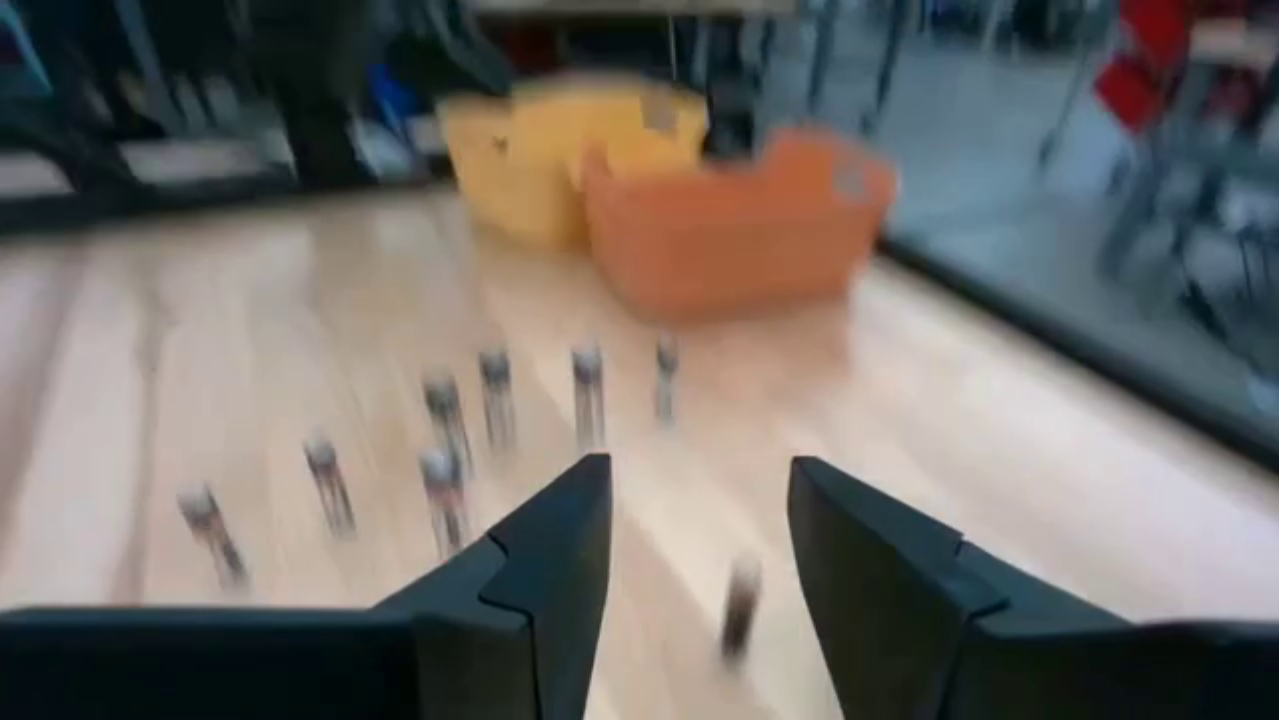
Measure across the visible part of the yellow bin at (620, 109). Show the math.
Physical span ≈ 20.4 cm
Opposite edges: (458, 183), (700, 139)
Apparent span = √((700 − 458)² + (183 − 139)²) = 246 px
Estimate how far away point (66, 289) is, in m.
0.425
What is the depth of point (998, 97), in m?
4.690
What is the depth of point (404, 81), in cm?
43.0
